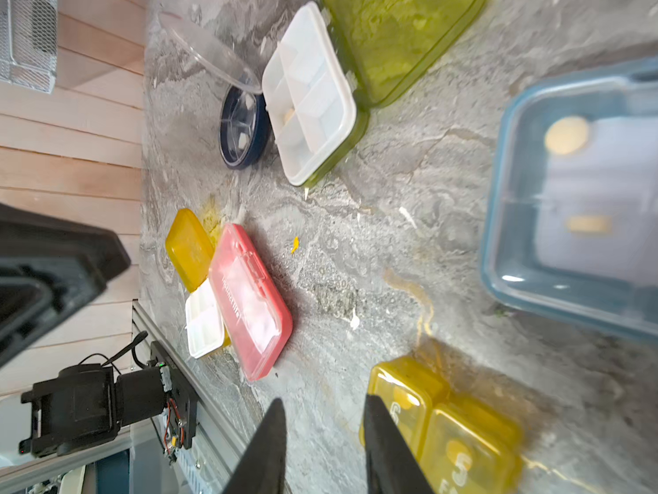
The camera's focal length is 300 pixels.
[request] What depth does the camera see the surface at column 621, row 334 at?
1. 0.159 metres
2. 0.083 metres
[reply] 2
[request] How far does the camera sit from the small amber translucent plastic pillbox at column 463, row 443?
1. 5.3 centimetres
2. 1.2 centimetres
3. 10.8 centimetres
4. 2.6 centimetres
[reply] 3
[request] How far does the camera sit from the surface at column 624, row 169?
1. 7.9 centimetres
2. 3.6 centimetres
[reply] 1
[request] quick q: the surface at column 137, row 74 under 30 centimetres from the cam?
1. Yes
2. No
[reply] 2
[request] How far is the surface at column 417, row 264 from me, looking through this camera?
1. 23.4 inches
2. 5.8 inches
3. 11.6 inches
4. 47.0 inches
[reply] 2
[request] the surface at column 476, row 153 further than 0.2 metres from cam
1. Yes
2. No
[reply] 2
